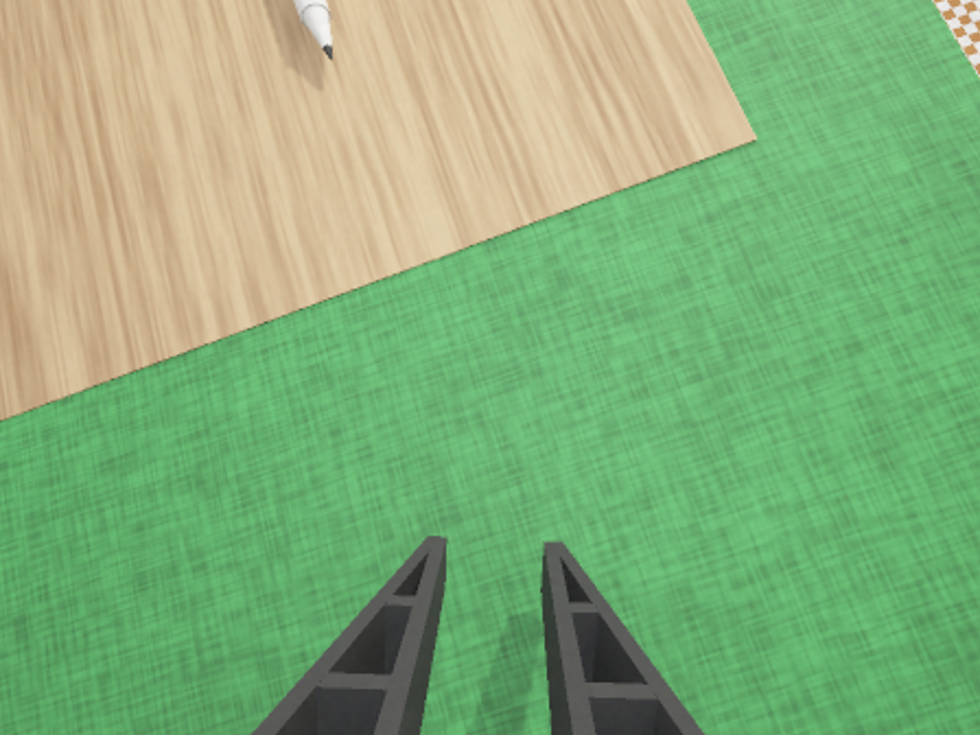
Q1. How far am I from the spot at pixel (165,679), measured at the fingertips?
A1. about 9.3 cm

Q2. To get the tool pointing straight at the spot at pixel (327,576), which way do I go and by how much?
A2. left 4.4 cm, then down 1.0 cm

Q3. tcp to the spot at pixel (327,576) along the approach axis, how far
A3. about 1.2 cm

